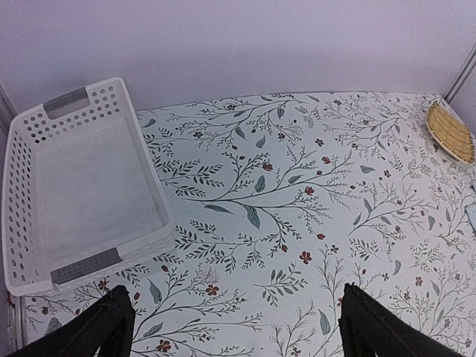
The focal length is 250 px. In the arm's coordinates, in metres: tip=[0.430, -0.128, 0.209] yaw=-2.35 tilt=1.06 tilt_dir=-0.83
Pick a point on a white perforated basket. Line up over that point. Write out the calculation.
White perforated basket: at (86, 215)
Where the gripper would land: (220, 321)
Gap right in the picture ≈ -0.194 m
Gap up in the picture ≈ 0.121 m
Picture right, in the arm's axes = (cos(yaw), sin(yaw)) = (cos(-2.35), sin(-2.35)) = (-0.703, -0.711)
Picture up, in the arm's axes = (-sin(yaw), cos(yaw)) = (0.711, -0.703)
Move = gap right × picture right + gap up × picture up = -0.194 × (-0.703, -0.711) + 0.121 × (0.711, -0.703) = (0.222, 0.053) m
Target = tip + move = (0.430, -0.128) + (0.222, 0.053) = (0.652, -0.075) m
Length of the move = √(0.222² + 0.053²) = 0.228 m
Lined up before moving (within 0.02 m)? 0.228 ≥ 0.02, so no
